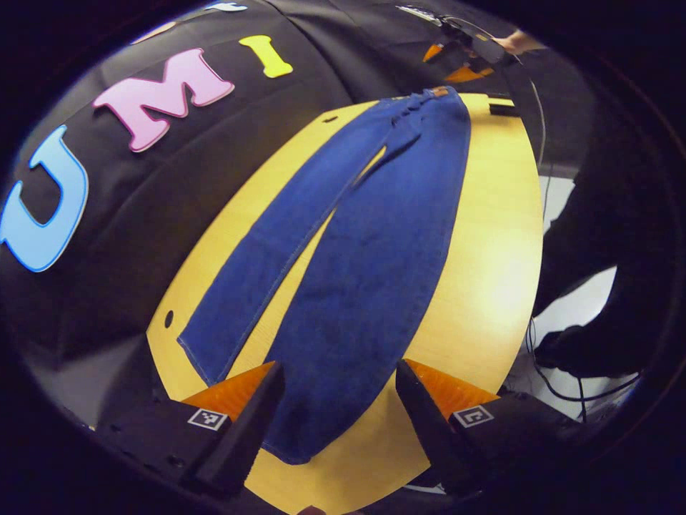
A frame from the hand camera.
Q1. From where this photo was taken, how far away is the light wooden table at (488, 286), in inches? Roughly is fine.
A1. The camera is 7 in from the light wooden table at (488, 286).

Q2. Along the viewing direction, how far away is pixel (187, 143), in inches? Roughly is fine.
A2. It's about 16 in away.

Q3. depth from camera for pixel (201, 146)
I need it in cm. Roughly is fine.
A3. It's 43 cm away.

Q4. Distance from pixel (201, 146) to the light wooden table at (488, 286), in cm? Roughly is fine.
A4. I get 66 cm.

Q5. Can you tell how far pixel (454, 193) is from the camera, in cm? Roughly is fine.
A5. The depth is 26 cm.

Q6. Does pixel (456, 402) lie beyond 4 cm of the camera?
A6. Yes

